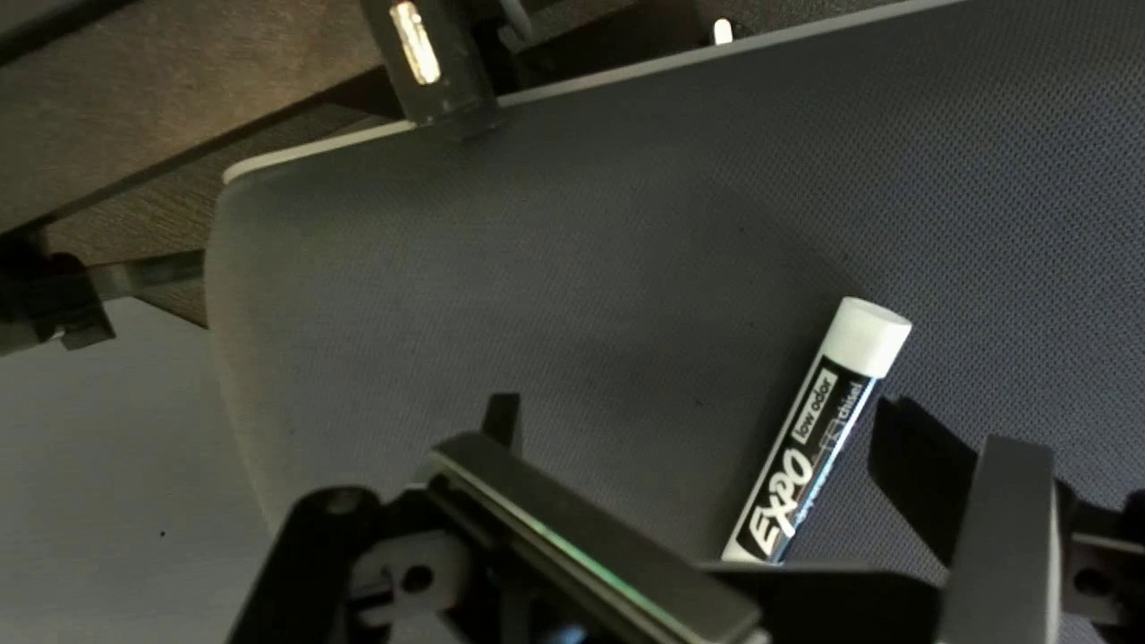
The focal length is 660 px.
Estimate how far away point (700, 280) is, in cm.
19.4
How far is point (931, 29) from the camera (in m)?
0.174
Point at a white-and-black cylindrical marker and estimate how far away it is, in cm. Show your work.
Location: (869, 329)
Edges: (783, 424), (838, 451)
Size in pixels = √((838 − 783)² + (451 − 424)²) = 61 px
Actual size ≈ 1.8 cm
Distance = focal length × actual size ÷ size in pixels = 660 × 1.8 ÷ 61 = 19.5 cm
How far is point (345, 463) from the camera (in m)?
0.221
